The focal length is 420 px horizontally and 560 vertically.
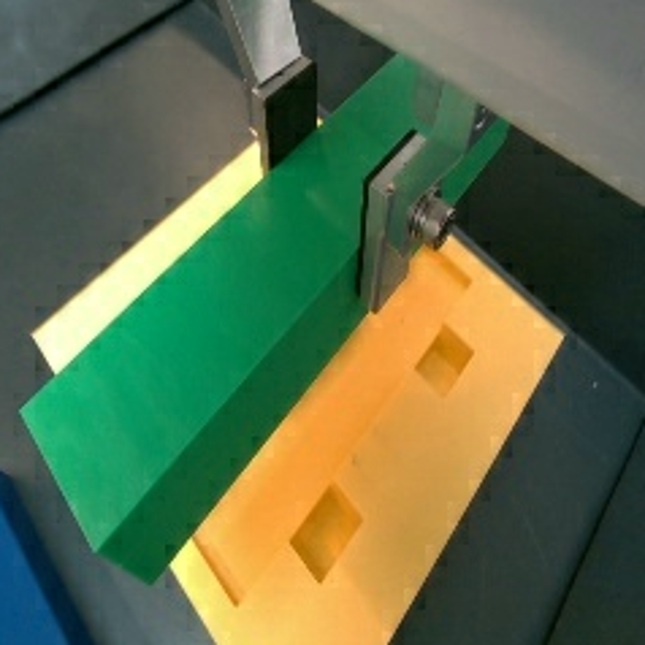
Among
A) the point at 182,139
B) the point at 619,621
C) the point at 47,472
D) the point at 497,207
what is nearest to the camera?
the point at 619,621

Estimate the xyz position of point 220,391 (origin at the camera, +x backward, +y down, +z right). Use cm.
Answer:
(-10.3, 1.3, -2.5)

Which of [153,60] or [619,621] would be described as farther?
[153,60]

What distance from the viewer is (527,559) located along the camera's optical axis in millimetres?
264

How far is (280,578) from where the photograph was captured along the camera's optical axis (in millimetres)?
201

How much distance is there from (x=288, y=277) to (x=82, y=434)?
5.9 cm

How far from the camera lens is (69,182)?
0.37 metres

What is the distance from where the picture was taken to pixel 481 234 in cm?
34.8

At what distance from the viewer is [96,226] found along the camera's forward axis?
1.143 feet

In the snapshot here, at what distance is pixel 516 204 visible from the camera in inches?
12.21

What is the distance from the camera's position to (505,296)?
0.895 ft

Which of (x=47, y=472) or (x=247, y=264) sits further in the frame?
(x=47, y=472)

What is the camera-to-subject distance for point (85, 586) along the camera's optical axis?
0.24 metres

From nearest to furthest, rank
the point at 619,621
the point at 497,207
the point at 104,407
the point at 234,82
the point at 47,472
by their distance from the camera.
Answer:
the point at 104,407, the point at 619,621, the point at 47,472, the point at 497,207, the point at 234,82

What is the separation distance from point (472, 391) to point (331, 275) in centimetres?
15.7

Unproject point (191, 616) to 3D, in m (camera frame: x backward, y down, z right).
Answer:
(-0.240, 0.128, -0.076)

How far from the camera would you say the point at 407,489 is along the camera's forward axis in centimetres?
22.1

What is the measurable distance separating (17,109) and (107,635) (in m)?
0.38

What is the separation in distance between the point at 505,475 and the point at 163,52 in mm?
441

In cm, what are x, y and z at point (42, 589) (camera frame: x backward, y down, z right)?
(-21.1, 10.4, -14.5)

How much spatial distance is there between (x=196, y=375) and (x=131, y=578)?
19.4cm

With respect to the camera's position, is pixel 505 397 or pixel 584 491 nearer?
pixel 505 397
